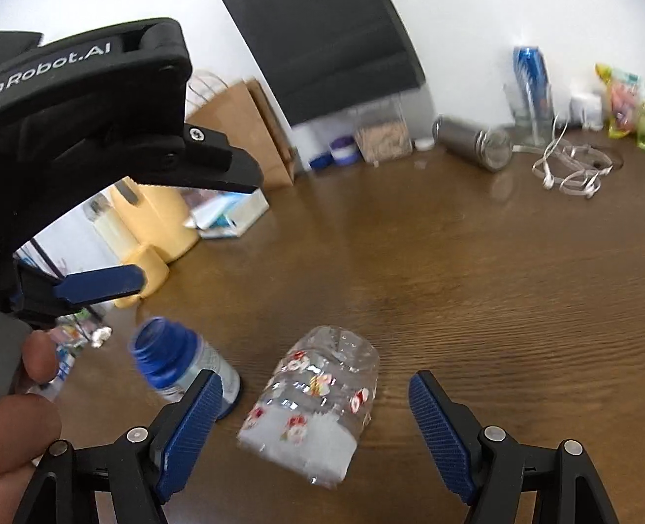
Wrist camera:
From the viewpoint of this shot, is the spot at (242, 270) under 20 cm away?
Nope
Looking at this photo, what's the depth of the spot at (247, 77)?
56.9 cm
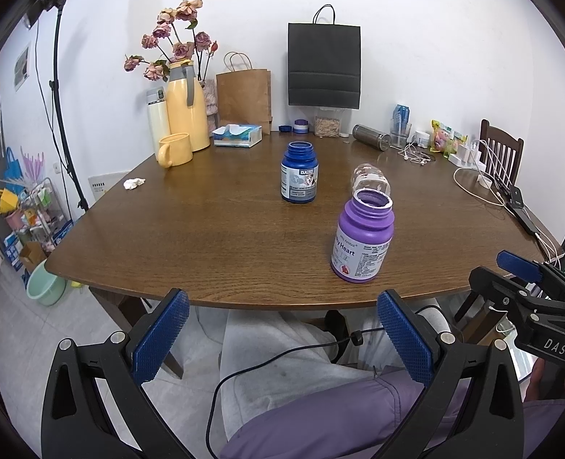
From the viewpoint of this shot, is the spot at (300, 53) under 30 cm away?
Nope
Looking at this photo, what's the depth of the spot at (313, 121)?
77.2 cm
